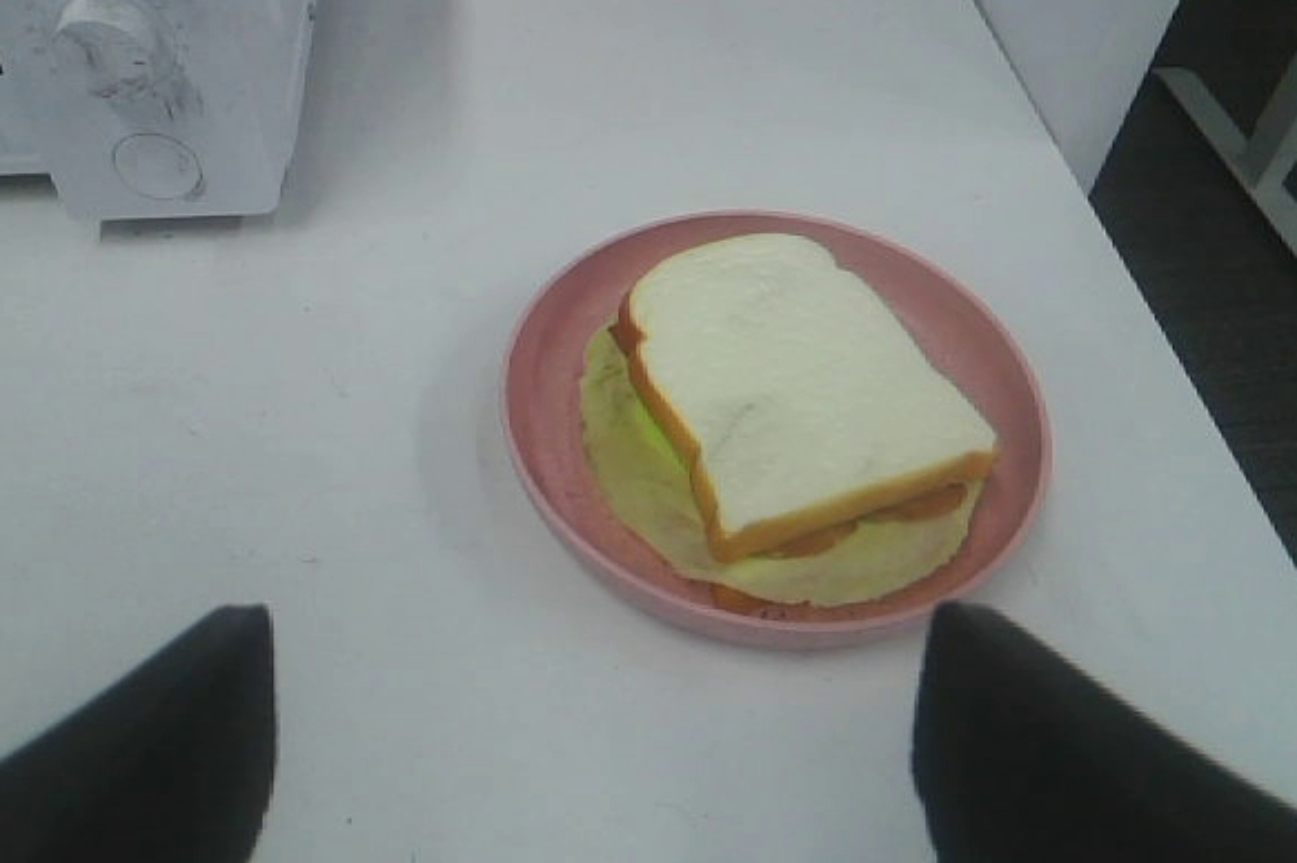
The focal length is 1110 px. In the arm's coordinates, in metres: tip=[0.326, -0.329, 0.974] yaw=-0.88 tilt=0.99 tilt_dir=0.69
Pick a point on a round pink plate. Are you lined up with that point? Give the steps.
Round pink plate: at (537, 403)
Where the gripper would land if it went straight down: below the picture
Error right in the picture ≈ -0.016 m
Error up in the picture ≈ 0.217 m
Picture right, in the arm's axes = (cos(yaw), sin(yaw)) = (cos(-0.88), sin(-0.88)) = (0.637, -0.771)
Picture up, in the arm's axes = (-sin(yaw), cos(yaw)) = (0.771, 0.637)
Move = error right × picture right + error up × picture up = -0.016 × (0.637, -0.771) + 0.217 × (0.771, 0.637) = (0.157, 0.151) m
Goal = tip + move = (0.326, -0.329) + (0.157, 0.151) = (0.483, -0.178) m
Distance to move = √(0.157² + 0.151²) = 0.218 m
Lined up (within 0.02 m)? 0.218 ≥ 0.02, so no
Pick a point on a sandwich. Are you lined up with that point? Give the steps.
Sandwich: at (804, 385)
Where the gripper would land if it went straight down: below the picture
Error right in the picture ≈ 0.084 m
Error up in the picture ≈ 0.197 m
Picture right, in the arm's axes = (cos(yaw), sin(yaw)) = (cos(-0.88), sin(-0.88)) = (0.637, -0.771)
Picture up, in the arm's axes = (-sin(yaw), cos(yaw)) = (0.771, 0.637)
Move = error right × picture right + error up × picture up = 0.084 × (0.637, -0.771) + 0.197 × (0.771, 0.637) = (0.205, 0.061) m
Goal = tip + move = (0.326, -0.329) + (0.205, 0.061) = (0.531, -0.268) m
Distance to move = √(0.205² + 0.061²) = 0.214 m
Lined up (within 0.02 m)? 0.214 ≥ 0.02, so no
